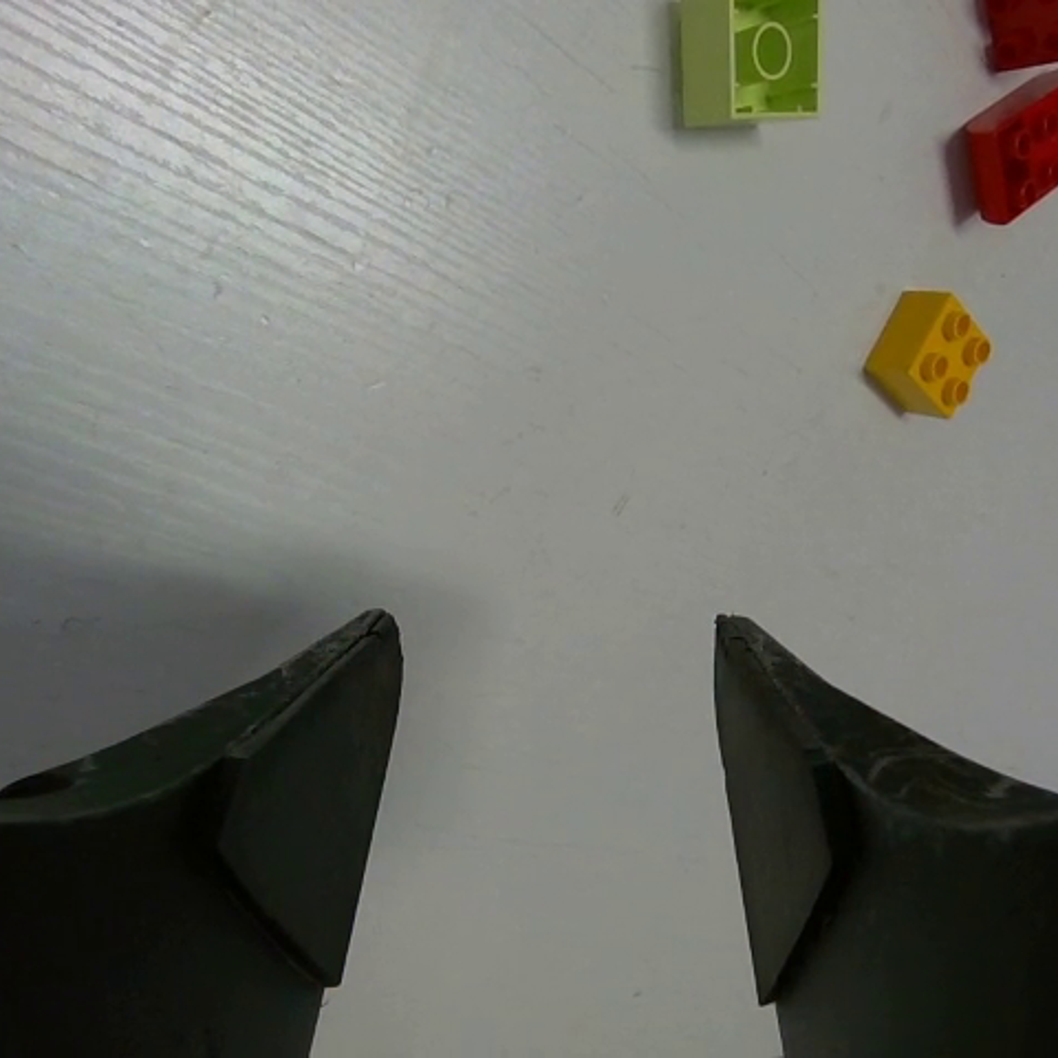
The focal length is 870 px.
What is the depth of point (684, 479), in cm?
26.7
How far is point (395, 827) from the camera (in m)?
0.243
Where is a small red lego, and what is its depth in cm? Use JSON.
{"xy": [1045, 131], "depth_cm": 28.3}
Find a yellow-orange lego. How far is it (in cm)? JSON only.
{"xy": [926, 358], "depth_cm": 28.4}
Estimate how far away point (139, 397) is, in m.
0.180
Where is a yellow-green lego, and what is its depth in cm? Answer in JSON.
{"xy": [750, 54], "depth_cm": 21.5}
